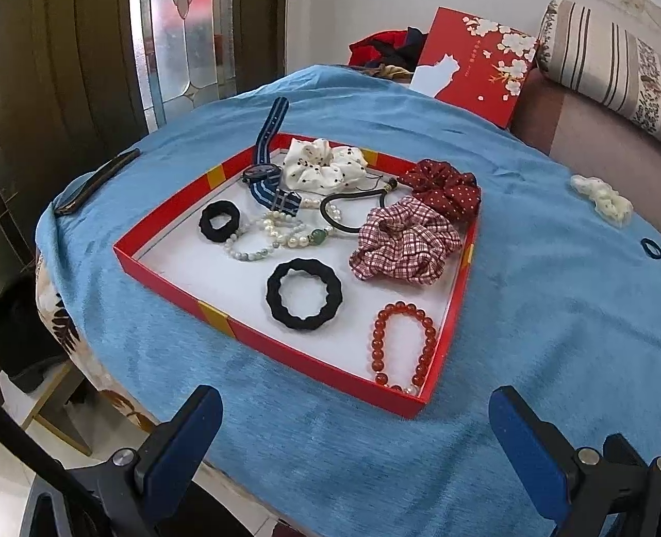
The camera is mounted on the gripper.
| red tray pixel | (276, 343) |
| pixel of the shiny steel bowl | Not found |
| cream scrunchie position in the image | (602, 199) |
